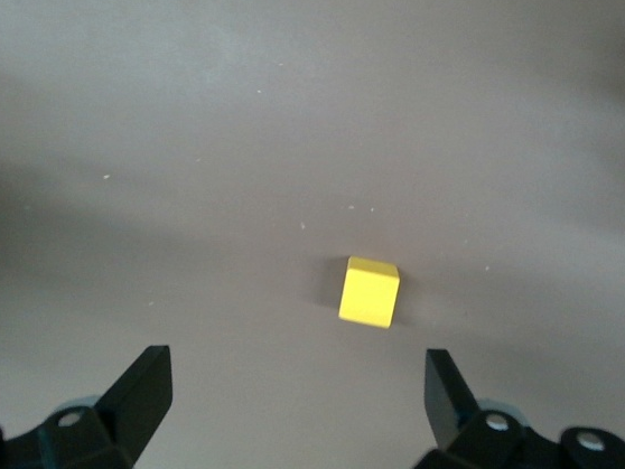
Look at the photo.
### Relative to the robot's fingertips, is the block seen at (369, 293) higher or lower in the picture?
In the picture, the block seen at (369, 293) appears higher than the robot's fingertips.

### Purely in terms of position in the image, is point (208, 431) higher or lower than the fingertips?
In the image, point (208, 431) appears lower than the fingertips.

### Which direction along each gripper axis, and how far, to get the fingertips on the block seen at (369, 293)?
It's 4.9 cm right, 5.4 cm down and 23.9 cm forward in the gripper's frame.

